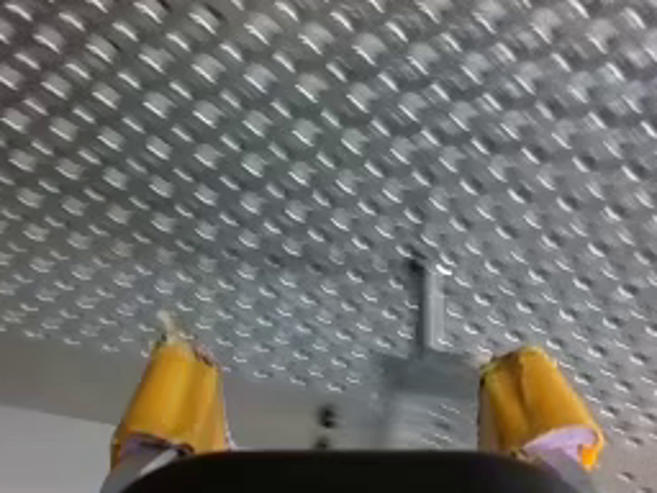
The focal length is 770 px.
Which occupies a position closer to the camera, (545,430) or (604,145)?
(545,430)

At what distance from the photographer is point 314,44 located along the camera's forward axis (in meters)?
0.29

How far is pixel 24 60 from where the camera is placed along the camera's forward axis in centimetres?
30.7

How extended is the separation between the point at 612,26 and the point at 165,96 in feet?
0.56

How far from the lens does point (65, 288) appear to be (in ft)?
1.27

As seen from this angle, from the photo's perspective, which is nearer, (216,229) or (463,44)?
(463,44)

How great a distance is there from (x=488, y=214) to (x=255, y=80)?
0.11 meters

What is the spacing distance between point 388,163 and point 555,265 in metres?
0.09

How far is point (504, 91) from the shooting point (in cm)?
29.3

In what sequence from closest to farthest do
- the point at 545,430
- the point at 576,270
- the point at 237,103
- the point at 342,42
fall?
the point at 545,430
the point at 342,42
the point at 237,103
the point at 576,270

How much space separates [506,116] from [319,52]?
76mm

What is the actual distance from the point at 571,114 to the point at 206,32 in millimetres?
141

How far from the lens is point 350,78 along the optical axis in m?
0.30

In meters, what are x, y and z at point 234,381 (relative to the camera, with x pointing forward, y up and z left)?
(0.418, -0.073, 0.051)

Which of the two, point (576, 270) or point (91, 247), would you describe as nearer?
point (576, 270)

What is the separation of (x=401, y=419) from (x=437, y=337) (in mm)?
69

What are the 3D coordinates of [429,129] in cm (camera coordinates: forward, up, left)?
(30.7, 4.6, -4.0)

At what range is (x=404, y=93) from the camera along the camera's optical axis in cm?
29.8

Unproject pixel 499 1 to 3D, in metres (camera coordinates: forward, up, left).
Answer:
(0.272, 0.086, -0.060)

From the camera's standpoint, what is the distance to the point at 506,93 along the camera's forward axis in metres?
0.29

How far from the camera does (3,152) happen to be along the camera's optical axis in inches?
13.34

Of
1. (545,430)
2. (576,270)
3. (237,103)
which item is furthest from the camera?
(576,270)

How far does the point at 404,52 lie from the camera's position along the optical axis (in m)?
0.29
